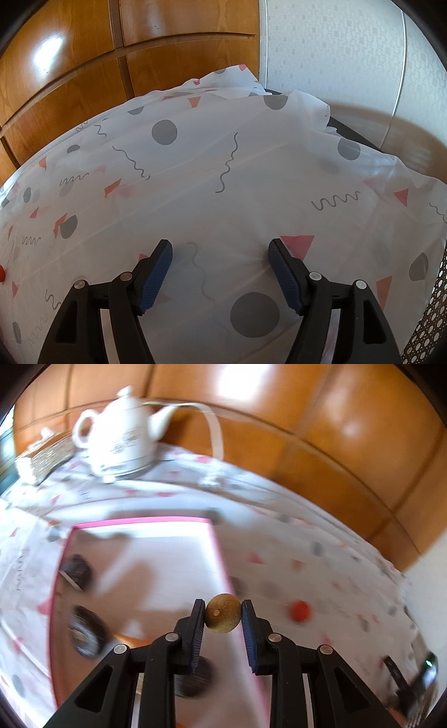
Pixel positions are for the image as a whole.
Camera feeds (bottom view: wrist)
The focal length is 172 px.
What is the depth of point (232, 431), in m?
0.308
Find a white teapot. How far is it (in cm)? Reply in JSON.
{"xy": [123, 437], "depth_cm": 20.8}
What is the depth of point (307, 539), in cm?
31.2
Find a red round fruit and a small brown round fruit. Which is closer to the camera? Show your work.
Red round fruit: pixel (300, 611), depth ≈ 20.1 cm
Small brown round fruit: pixel (222, 613), depth ≈ 10.6 cm
Depths: 10.6 < 20.1
Closer to the camera: small brown round fruit
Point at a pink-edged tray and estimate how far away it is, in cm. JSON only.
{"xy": [186, 567], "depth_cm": 20.3}
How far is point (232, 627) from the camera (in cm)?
10.7
